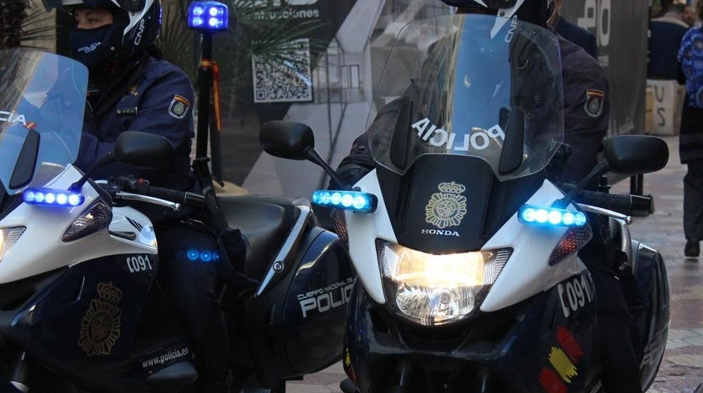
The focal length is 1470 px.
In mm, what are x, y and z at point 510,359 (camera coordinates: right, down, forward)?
(369, 376, 3403)

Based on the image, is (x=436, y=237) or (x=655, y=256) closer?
(x=436, y=237)

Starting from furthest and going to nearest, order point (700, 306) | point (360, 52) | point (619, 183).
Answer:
point (619, 183) > point (360, 52) > point (700, 306)

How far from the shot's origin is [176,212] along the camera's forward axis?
181 inches

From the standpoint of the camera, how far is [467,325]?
3.43m

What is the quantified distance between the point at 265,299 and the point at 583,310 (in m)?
1.58

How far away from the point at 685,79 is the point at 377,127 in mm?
7008

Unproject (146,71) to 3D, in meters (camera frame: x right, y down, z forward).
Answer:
(-0.65, -0.40, 4.71)

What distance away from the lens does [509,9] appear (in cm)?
415

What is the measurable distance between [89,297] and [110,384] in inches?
10.2

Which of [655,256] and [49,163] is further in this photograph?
[655,256]

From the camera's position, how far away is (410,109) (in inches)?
147

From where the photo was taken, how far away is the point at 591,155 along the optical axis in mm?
4206

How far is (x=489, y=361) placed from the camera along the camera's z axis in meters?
3.39

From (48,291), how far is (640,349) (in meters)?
1.78

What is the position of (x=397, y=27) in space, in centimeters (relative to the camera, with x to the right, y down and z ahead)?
(34, -124, 1076)

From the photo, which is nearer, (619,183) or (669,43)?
(619,183)

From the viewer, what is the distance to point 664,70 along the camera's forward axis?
65.6ft

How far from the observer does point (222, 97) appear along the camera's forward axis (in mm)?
10851

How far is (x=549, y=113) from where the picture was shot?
3.76 m

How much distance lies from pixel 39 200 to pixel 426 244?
1.05m

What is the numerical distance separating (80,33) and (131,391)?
117 cm

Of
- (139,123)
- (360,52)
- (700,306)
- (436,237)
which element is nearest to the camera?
(436,237)
